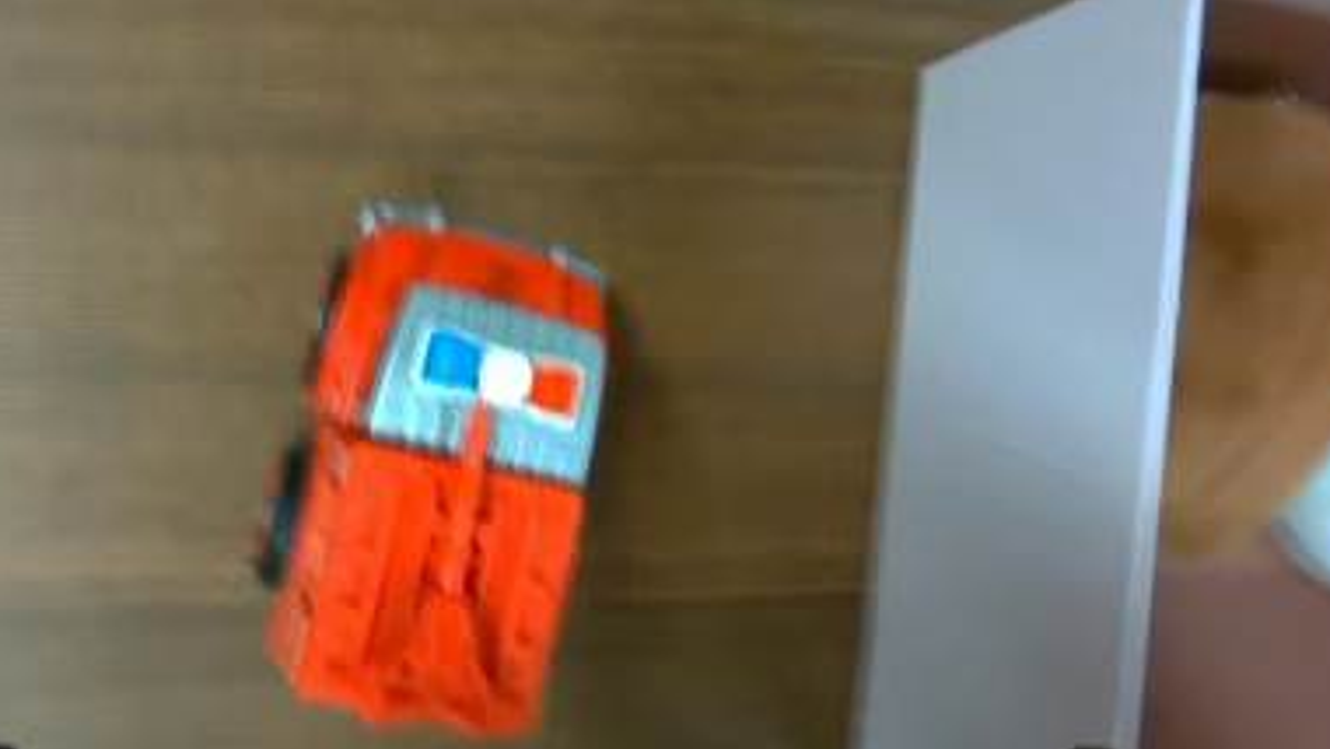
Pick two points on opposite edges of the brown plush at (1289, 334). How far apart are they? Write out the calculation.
True size ≈ 8.5 cm
Opposite edges: (1273, 515), (1310, 107)
Size in pixels = √((1310 − 1273)² + (515 − 107)²) = 410 px
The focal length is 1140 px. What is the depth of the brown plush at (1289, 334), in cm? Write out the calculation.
Distance from the camera = focal length × true size ÷ size in pixels = 1140 × 8.5 ÷ 410 = 23.6 cm
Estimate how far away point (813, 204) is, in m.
0.291
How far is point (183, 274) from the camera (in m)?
0.254
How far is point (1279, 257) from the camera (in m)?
0.223
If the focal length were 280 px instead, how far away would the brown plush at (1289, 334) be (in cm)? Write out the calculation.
Distance from the camera = focal length × true size ÷ size in pixels = 280 × 8.5 ÷ 410 = 5.8 cm
